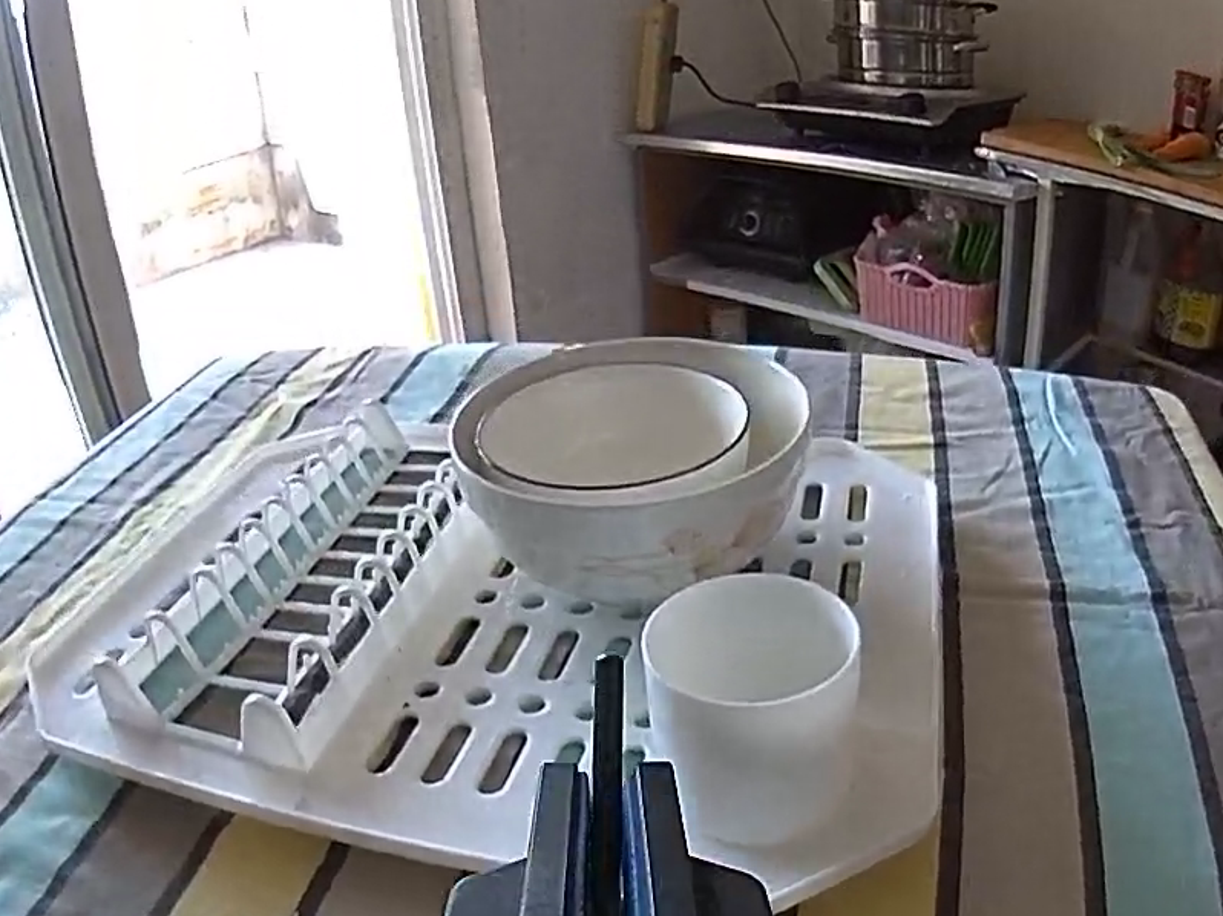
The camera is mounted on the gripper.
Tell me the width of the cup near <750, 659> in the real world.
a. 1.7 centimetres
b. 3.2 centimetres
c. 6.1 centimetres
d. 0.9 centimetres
c.
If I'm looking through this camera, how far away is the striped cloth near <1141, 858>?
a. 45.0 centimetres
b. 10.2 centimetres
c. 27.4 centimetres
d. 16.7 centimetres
c.
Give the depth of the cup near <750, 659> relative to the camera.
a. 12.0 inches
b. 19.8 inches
a.
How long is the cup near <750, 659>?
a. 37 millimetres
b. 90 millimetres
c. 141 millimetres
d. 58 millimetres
b.
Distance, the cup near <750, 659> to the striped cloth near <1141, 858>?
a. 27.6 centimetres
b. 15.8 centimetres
b.
